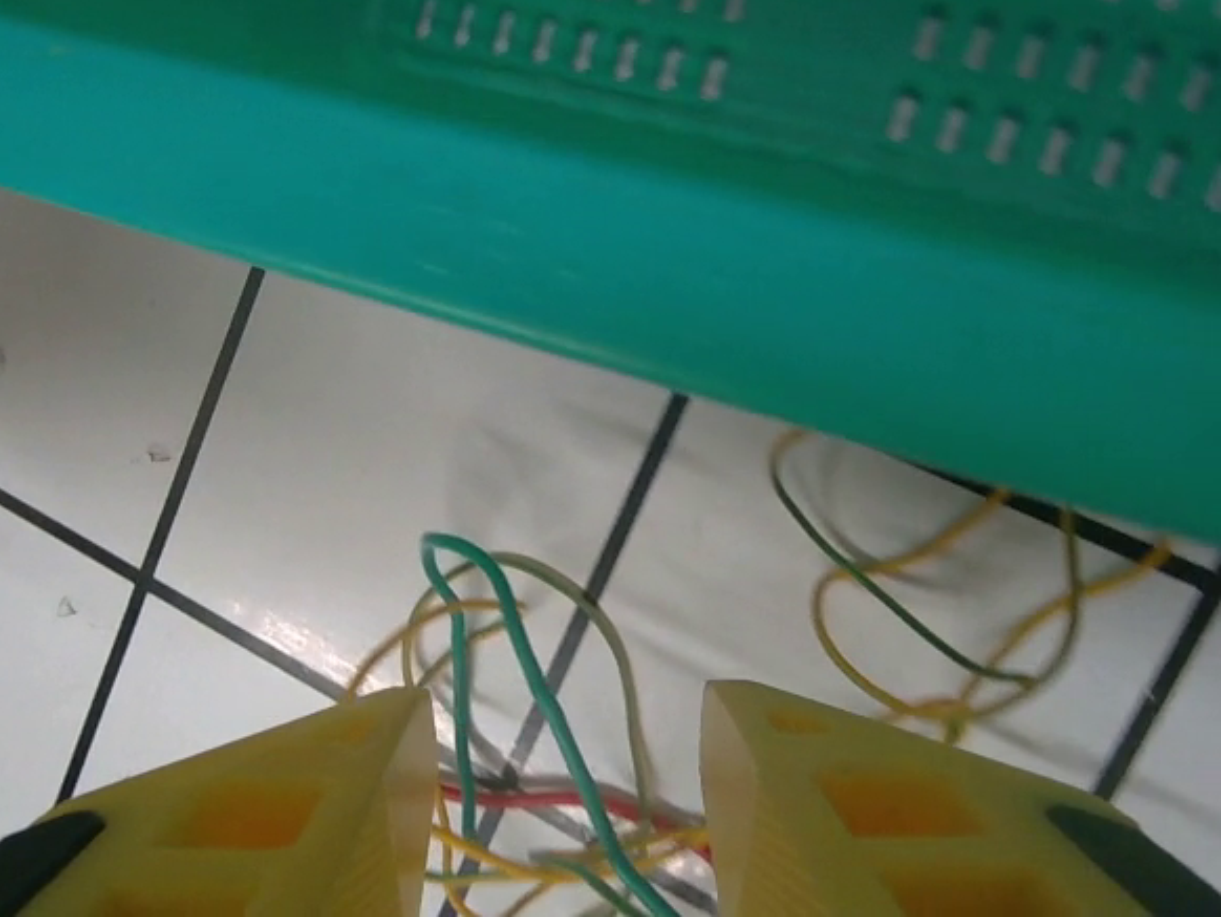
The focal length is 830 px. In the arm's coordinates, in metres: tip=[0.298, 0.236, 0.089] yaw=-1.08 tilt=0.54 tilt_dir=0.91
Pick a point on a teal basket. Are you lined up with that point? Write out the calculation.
Teal basket: at (859, 173)
Going straight down, the gripper lands at: (656, 599)
Offset right in the image ≈ 0.041 m
Offset up in the image ≈ 0.081 m
Image right, in the arm's axes = (cos(yaw), sin(yaw)) = (cos(-1.08), sin(-1.08)) = (0.471, -0.882)
Image up, in the arm's axes = (-sin(yaw), cos(yaw)) = (0.882, 0.471)
Move = offset right × image right + offset up × image up = 0.041 × (0.471, -0.882) + 0.081 × (0.882, 0.471) = (0.091, 0.002) m
New position = tip + move = (0.298, 0.236) + (0.091, 0.002) = (0.389, 0.238) m
Distance to move = √(0.091² + 0.002²) = 0.091 m
Lined up (within 0.02 m)? 0.091 ≥ 0.02, so no
